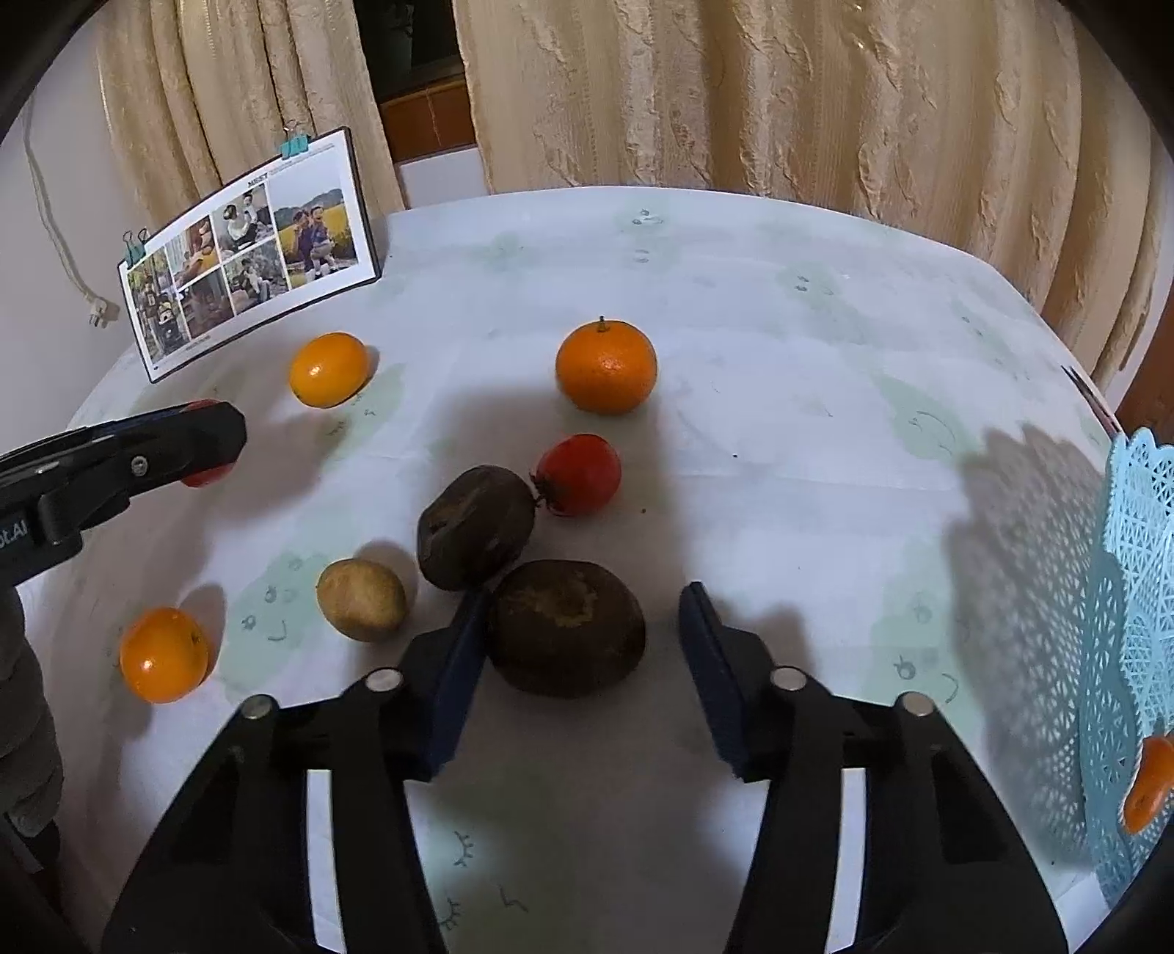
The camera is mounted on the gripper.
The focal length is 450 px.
<question>Explaining to a person looking back at the camera: is the small tan fruit at x=360, y=594 on their right or left relative to the large dark brown fruit at x=564, y=624?
Options: right | left</question>
<answer>right</answer>
<question>Which way would a fan aimed from the small tan fruit at x=360, y=594 at the large dark brown fruit at x=564, y=624 push the air, left or right as seen by the camera?
Options: right | left</question>
<answer>right</answer>
